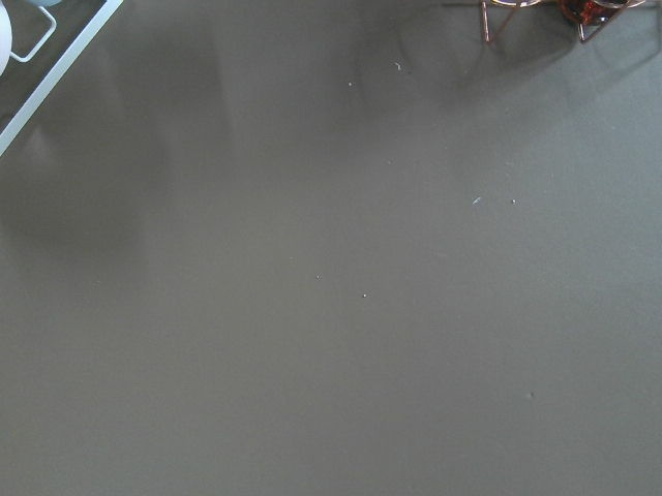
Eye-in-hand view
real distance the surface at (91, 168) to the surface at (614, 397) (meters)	0.475
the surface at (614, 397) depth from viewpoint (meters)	0.402
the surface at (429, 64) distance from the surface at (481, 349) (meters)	0.250
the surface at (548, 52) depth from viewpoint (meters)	0.432
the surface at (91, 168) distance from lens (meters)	0.395
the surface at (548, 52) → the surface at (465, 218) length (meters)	0.173
